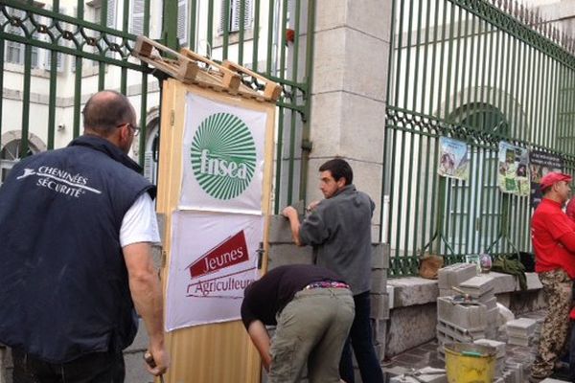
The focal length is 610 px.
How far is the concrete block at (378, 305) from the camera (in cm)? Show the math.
Edge pixels: (379, 293), (379, 320)
True size: about 24.4 cm
Size in the image = 320 - 293 = 27 px
Distance = focal length * true size / size in the image = 610 * 24.4 / 27 = 551.3 cm
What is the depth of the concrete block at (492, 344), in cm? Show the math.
Edge pixels: (479, 339), (504, 356)
True size: about 26.0 cm
Size in the image = sqrt((504 - 479)^2 + (356 - 339)^2) = 30 px
Distance = focal length * true size / size in the image = 610 * 26.0 / 30 = 528.7 cm
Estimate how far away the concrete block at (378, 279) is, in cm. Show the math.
Edge pixels: (379, 268), (378, 293)
True size: about 22.7 cm
Size in the image = sqrt((379 - 378)^2 + (293 - 268)^2) = 25 px
Distance = focal length * true size / size in the image = 610 * 22.7 / 25 = 553.9 cm
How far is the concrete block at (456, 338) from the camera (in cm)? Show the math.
Edge pixels: (436, 333), (473, 340)
True size: about 35.4 cm
Size in the image = sqrt((473 - 436)^2 + (340 - 333)^2) = 38 px
Distance = focal length * true size / size in the image = 610 * 35.4 / 38 = 568.3 cm
